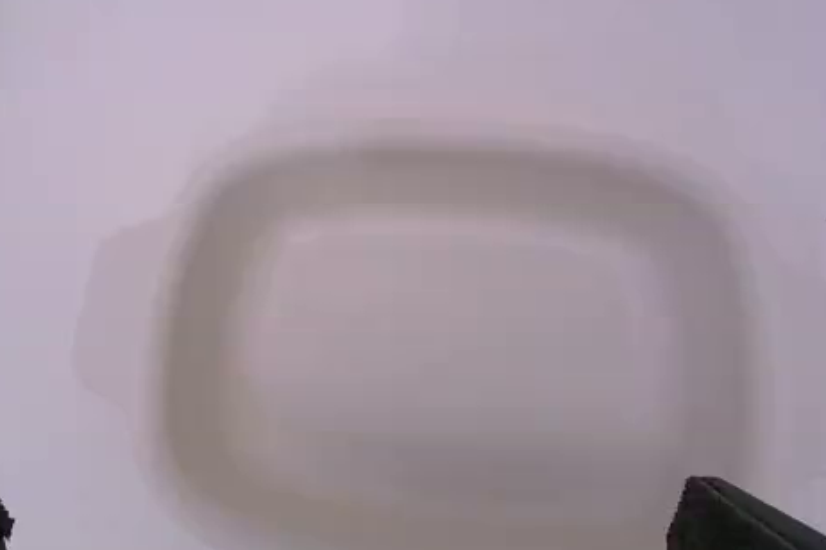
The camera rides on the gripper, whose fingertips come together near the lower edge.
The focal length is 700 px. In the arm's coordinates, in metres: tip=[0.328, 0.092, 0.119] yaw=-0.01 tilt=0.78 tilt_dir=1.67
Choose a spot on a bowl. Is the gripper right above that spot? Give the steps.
Bowl: at (451, 350)
Going straight down, the gripper lands at: (393, 508)
Error right in the picture ≈ 0.023 m
Error up in the picture ≈ 0.054 m
Picture right, in the arm's axes = (cos(yaw), sin(yaw)) = (cos(-0.01), sin(-0.01)) = (1.000, -0.010)
Picture up, in the arm's axes = (-sin(yaw), cos(yaw)) = (0.010, 1.000)
Move = error right × picture right + error up × picture up = 0.023 × (1.000, -0.010) + 0.054 × (0.010, 1.000) = (0.024, 0.054) m
New position = tip + move = (0.328, 0.092) + (0.024, 0.054) = (0.352, 0.146) m
Length of the move = √(0.024² + 0.054²) = 0.059 m
Lined up (within 0.02 m)? 0.059 ≥ 0.02, so no
